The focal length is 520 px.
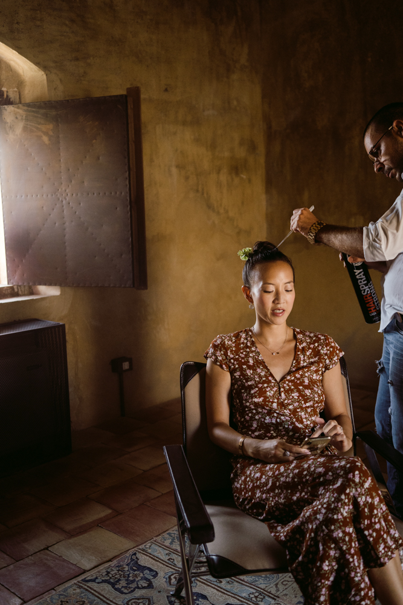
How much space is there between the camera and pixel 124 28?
4.02 meters

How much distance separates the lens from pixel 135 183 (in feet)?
11.4

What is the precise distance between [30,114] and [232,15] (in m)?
2.45

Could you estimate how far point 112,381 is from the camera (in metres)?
4.21

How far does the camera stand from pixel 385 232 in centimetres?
217

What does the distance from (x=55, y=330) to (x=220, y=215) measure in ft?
7.04

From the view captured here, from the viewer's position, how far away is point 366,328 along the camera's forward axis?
4812mm

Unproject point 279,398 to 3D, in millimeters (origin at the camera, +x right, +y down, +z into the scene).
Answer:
(309, 382, 2064)

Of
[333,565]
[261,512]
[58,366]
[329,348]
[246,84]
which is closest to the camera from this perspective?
[333,565]

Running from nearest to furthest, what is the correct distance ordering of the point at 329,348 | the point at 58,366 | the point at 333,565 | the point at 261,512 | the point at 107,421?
1. the point at 333,565
2. the point at 261,512
3. the point at 329,348
4. the point at 58,366
5. the point at 107,421

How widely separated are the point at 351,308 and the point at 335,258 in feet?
1.62

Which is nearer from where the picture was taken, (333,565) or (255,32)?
(333,565)

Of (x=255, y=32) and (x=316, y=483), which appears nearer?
(x=316, y=483)

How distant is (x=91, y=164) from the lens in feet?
11.6

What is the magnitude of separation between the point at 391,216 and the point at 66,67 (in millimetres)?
2680

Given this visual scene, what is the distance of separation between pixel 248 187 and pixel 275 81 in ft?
3.46

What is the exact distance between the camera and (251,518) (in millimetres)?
1833

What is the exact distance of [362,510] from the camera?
152 cm

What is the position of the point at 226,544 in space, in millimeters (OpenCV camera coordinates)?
(81, 769, 1662)

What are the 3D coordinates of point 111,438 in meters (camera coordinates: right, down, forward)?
(-0.67, 1.00, 3.86)

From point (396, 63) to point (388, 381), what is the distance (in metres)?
3.20

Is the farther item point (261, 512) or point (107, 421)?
point (107, 421)

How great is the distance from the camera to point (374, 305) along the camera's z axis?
259 cm
